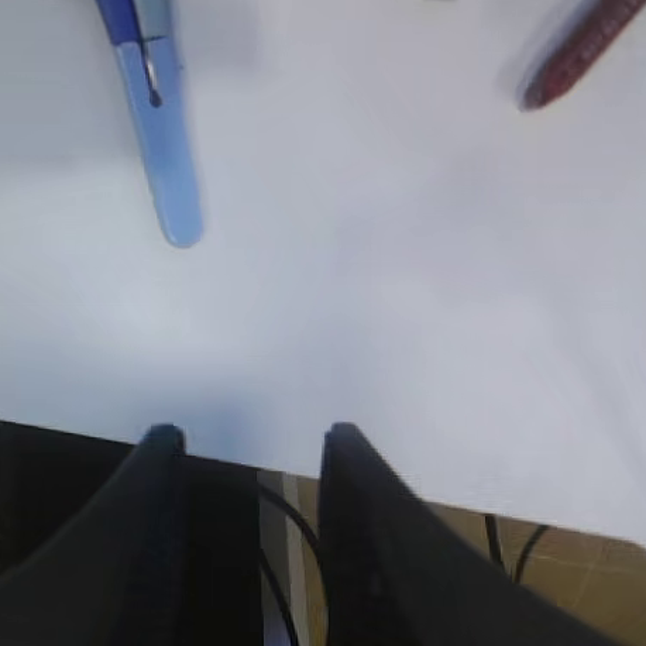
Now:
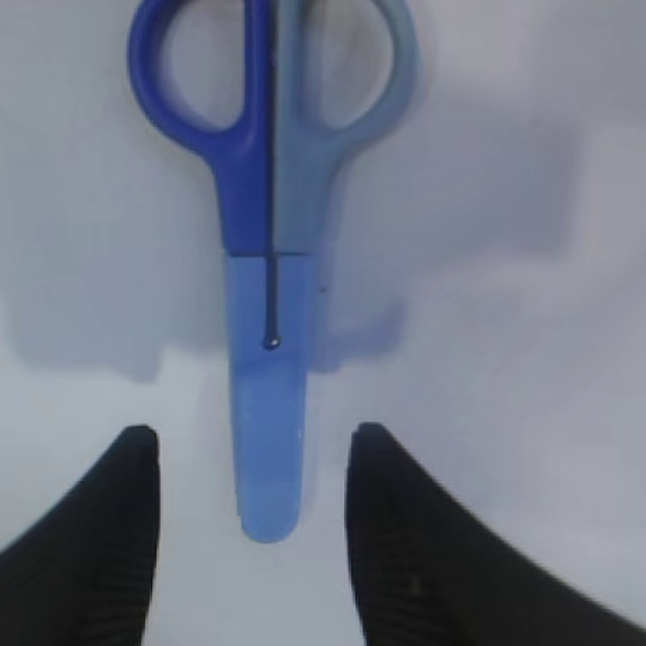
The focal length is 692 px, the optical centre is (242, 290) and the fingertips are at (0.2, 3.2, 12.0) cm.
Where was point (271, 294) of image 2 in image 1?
[148, 67]
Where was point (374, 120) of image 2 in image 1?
out of view
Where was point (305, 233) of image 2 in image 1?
[159, 23]
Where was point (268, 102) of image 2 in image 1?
out of view
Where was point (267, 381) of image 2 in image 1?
[160, 129]
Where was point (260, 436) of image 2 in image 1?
[165, 167]
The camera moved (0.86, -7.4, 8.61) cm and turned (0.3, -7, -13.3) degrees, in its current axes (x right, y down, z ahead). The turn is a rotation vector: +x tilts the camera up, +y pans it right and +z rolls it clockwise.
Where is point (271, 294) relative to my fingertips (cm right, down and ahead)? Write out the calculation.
In image 1: (148, 67)
Lens distortion: small
With the camera's turn undone = (148, 67) rotated by (-0.3, 7, 13.3) degrees = (285, 66)
Parallax in y = 66 − 294 = -228 px
Pixels from centre = 66 − 290 = -224 px
Depth = (focal length × move down − pixels from centre × move ahead) ÷ parallax = (692 × (-7.4) − (-224) × 8.61) ÷ (-228) = (-5120.8 − (-1928.64)) ÷ (-228) = -3192.16 ÷ (-228) = 14.0 cm
Right of the camera = (x − centre x) × depth ÷ focal length = (271 − 242) × 14.0 ÷ 692 = 0.6 cm
Down from the camera = (y − centre y) × depth ÷ focal length = (294 − 290) × 14.0 ÷ 692 = 0.1 cm
Offset = (right, down, depth) − fingertips = (0.6, 0.1, 14.0) − (0.2, 3.2, 12.0) = (0.4, -3.1, 2.0) cm
If I closed now, would that point be between the fingertips? no
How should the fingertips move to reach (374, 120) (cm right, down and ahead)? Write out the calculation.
In image 1: out of view, so can't triangulate
Depth by eye ≈ 14.0 cm
Right of the camera = (x − centre x) × depth ÷ focal length = (374 − 242) × 14.0 ÷ 692 = 2.7 cm
Down from the camera = (y − centre y) × depth ÷ focal length = (120 − 290) × 14.0 ÷ 692 = -3.4 cm
Offset = (right, down, depth) − fingertips = (2.7, -3.4, 14.0) − (0.2, 3.2, 12.0) = (2.5, -6.6, 2.0) cm
If I closed now, would that point be between the fingertips? no
